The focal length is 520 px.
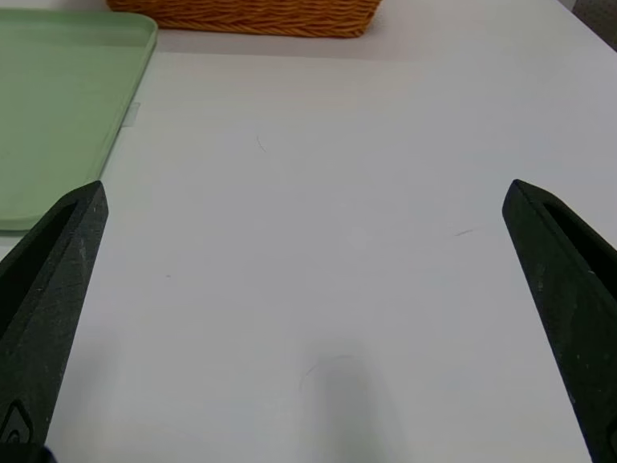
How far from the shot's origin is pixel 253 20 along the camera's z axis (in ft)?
1.438

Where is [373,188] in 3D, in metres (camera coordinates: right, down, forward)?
(0.036, -0.024, 0.301)

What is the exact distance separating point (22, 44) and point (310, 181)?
0.277 metres

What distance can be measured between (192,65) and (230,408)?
0.286 m

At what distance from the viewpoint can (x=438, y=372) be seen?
216 millimetres

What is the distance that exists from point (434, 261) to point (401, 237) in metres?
0.021

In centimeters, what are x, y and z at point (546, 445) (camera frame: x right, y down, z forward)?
(8.6, 7.8, 19.9)

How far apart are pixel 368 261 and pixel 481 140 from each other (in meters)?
0.146

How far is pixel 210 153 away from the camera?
31.2 centimetres

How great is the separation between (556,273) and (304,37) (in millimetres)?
396

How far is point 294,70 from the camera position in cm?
40.3

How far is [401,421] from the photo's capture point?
19.9 centimetres

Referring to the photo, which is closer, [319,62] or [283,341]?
[283,341]

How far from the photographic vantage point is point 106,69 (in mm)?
374

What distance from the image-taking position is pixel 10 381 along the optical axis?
6.9 centimetres

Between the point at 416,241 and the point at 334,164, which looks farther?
the point at 334,164

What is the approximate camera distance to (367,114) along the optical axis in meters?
0.362

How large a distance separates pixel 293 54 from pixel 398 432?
0.320 meters

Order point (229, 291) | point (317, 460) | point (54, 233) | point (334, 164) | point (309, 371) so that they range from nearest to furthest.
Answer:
point (54, 233), point (317, 460), point (309, 371), point (229, 291), point (334, 164)

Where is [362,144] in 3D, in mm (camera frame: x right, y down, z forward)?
(33, -55, 334)

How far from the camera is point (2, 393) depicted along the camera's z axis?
66mm

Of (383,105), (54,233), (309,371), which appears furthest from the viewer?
(383,105)

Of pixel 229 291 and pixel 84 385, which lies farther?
pixel 229 291
